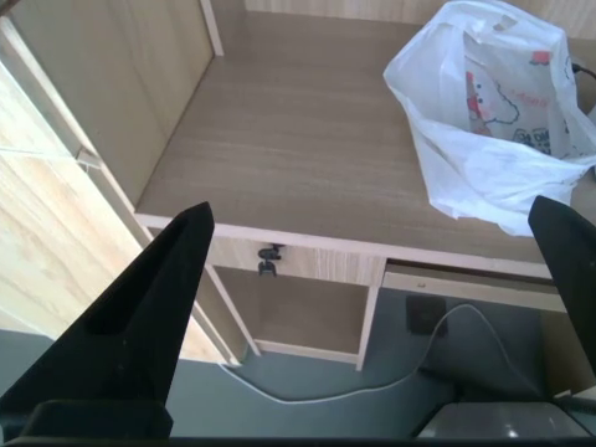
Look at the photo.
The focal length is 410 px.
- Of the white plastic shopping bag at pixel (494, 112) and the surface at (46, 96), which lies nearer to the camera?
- The surface at (46, 96) is nearer.
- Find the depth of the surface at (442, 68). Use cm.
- I'd say 56.9 cm.
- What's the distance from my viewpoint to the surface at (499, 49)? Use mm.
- The surface at (499, 49) sits about 578 mm away.
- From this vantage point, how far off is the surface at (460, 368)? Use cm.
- The camera is 103.4 cm from the surface at (460, 368).
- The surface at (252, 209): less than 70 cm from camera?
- Yes
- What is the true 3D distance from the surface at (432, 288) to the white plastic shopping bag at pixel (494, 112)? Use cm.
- Estimated: 26.8 cm.
